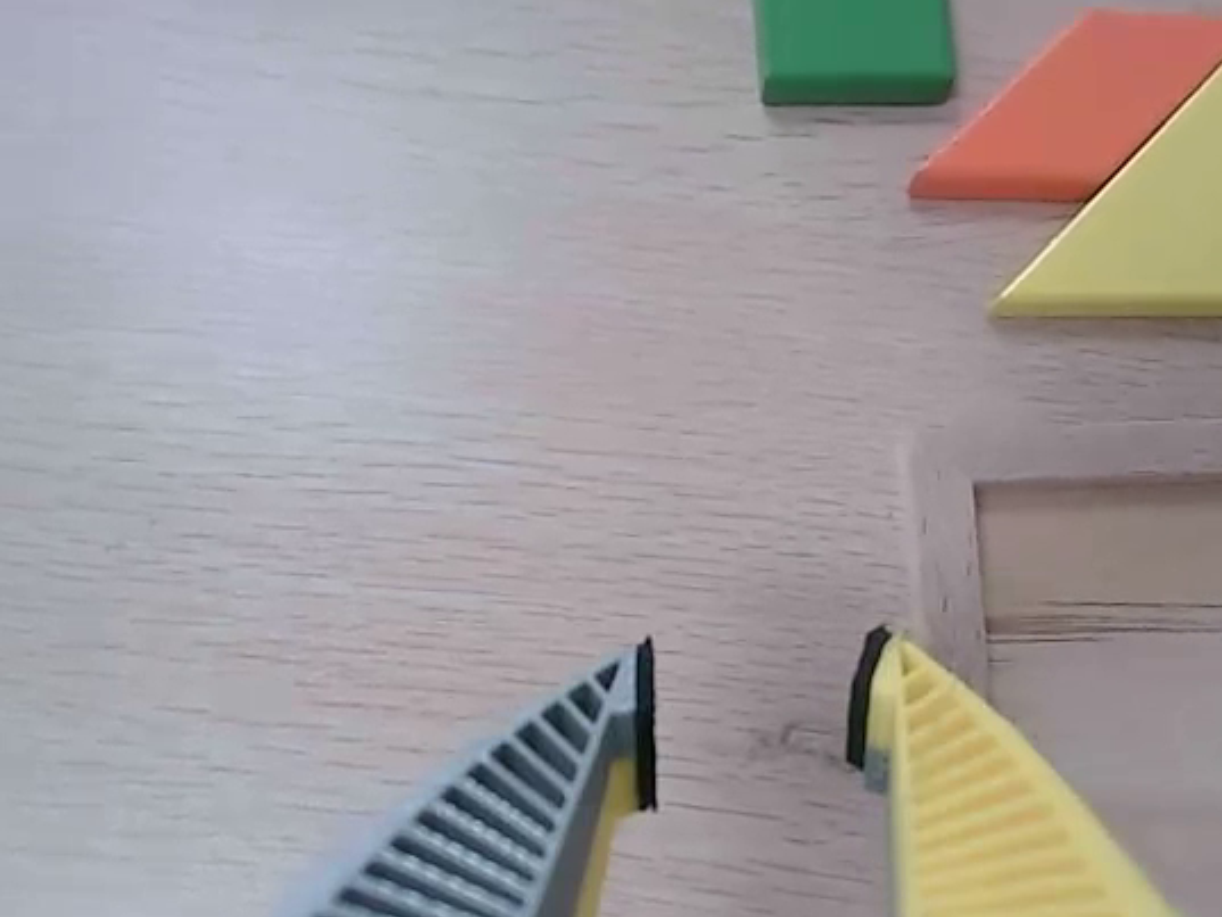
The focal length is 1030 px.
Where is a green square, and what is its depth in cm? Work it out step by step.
Position in the image: (854, 39)
Edges: (756, 47), (954, 47)
Span in the image = 954 - 756 = 198 px
Physical span ≈ 3.6 cm
Distance = focal length * physical span / span in the image = 1030 * 3.6 / 198 = 18.7 cm
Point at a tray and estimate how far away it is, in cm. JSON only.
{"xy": [945, 560], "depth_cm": 17.6}
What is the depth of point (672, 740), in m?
0.17
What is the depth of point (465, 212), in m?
0.18
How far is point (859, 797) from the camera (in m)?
0.17
